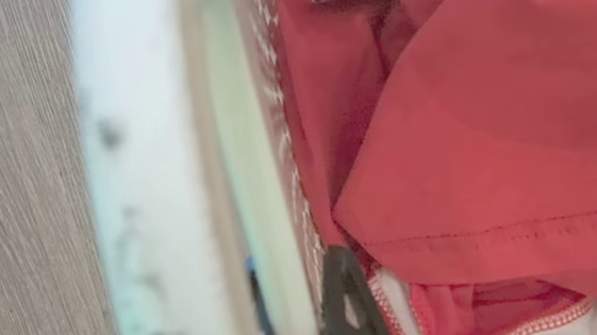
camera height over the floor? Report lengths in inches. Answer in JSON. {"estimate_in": 15.6}
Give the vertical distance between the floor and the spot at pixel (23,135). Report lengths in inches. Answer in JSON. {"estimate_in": 0.0}
